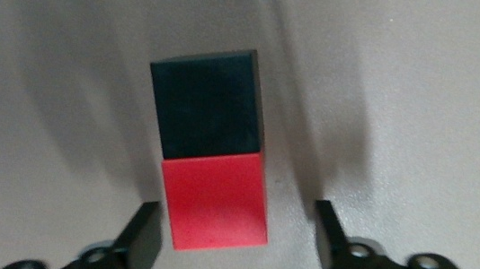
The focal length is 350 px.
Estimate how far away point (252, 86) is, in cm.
11.6
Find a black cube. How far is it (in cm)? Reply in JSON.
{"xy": [206, 102], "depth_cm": 11.7}
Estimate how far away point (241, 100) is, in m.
0.116
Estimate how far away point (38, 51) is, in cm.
15.5
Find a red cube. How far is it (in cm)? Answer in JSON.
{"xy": [215, 200], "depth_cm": 12.1}
